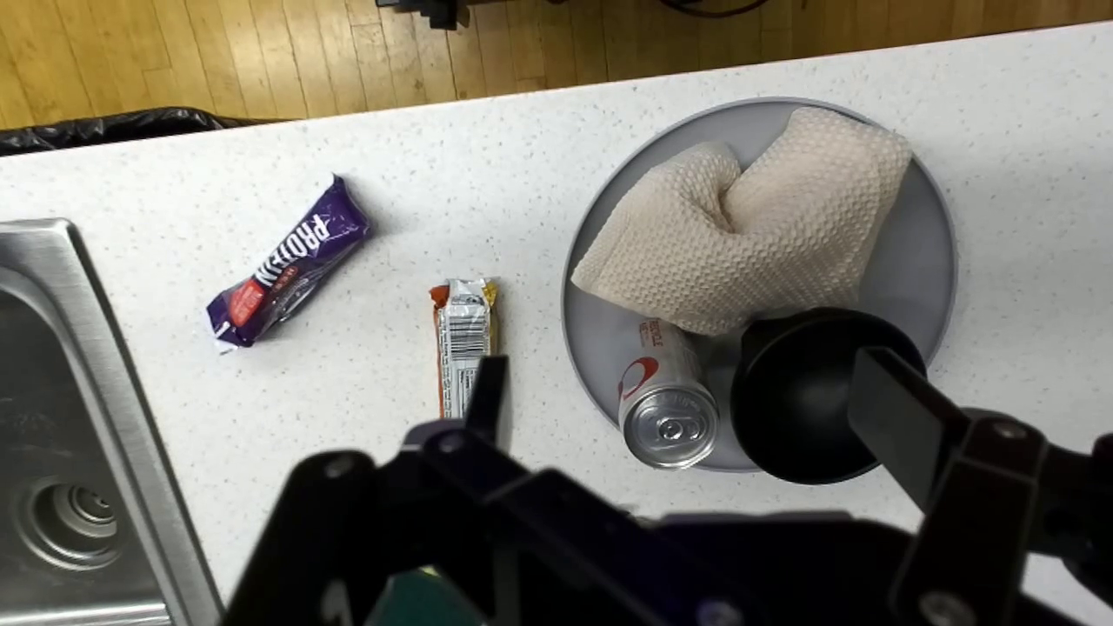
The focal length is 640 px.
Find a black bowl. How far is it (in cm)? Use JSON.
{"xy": [801, 408], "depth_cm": 45.0}
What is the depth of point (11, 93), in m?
1.211
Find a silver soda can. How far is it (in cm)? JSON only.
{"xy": [670, 424], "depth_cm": 37.0}
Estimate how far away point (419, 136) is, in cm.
41.2
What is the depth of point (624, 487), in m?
0.496
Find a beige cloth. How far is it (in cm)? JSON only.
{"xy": [764, 225], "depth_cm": 36.9}
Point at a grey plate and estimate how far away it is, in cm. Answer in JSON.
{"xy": [599, 349], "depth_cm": 45.4}
